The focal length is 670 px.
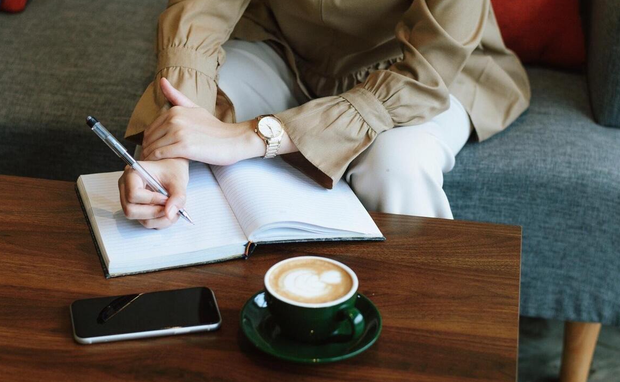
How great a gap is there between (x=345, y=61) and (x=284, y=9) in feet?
0.50

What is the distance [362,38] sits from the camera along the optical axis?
1252 millimetres

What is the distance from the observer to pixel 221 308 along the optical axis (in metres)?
0.71

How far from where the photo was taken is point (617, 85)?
4.55ft

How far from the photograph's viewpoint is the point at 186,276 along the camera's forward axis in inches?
30.5

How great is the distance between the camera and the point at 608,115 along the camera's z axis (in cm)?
141

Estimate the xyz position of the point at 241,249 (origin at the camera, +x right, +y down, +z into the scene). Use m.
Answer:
(-0.08, 0.07, 0.81)

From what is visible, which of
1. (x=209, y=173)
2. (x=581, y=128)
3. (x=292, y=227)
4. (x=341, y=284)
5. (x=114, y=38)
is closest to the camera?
(x=341, y=284)

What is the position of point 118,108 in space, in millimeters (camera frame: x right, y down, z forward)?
(-417, -180, 1448)

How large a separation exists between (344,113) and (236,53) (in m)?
0.39

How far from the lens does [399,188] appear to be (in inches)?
40.7

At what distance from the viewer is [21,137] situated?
57.2 inches

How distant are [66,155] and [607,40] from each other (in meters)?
1.19

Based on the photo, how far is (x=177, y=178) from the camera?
0.89 meters

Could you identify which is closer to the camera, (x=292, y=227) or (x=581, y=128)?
(x=292, y=227)

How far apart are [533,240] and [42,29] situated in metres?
1.32

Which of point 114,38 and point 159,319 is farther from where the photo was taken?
point 114,38

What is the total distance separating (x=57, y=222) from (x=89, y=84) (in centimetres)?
73

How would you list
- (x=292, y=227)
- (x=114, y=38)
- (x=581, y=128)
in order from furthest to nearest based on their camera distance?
1. (x=114, y=38)
2. (x=581, y=128)
3. (x=292, y=227)

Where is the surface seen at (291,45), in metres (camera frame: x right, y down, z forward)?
(-0.04, -0.30, 1.37)

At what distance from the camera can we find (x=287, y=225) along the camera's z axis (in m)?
0.83

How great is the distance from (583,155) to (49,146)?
1114mm

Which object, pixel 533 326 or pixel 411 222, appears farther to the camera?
pixel 533 326
